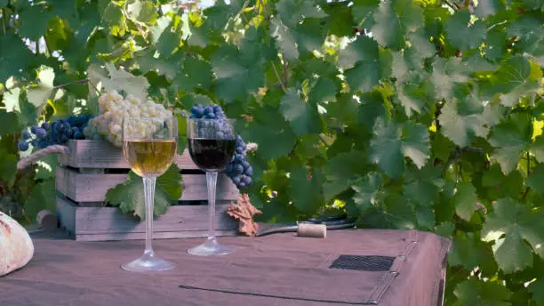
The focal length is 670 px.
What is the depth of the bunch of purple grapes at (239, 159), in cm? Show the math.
Opposite edges: (199, 103), (251, 184)
True size ≈ 23.0 cm
Size in the image = √((251 - 199)² + (184 - 103)²) = 96 px
Depth = focal length × true size / size in the image = 670 × 23.0 / 96 = 160.5 cm
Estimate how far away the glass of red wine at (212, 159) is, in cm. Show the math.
Opposite edges: (211, 119), (211, 256)
True size ≈ 27.6 cm
Size in the image = 256 - 119 = 137 px
Depth = focal length × true size / size in the image = 670 × 27.6 / 137 = 135.0 cm
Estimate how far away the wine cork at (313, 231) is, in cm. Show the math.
Opposite edges: (297, 229), (326, 231)
True size ≈ 7.1 cm
Size in the image = √((326 - 297)² + (231 - 229)²) = 29 px
Depth = focal length × true size / size in the image = 670 × 7.1 / 29 = 164.0 cm
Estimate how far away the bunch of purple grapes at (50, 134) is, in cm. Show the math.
Opposite edges: (18, 142), (87, 124)
True size ≈ 16.7 cm
Size in the image = √((87 - 18)² + (142 - 124)²) = 71 px
Depth = focal length × true size / size in the image = 670 × 16.7 / 71 = 157.6 cm
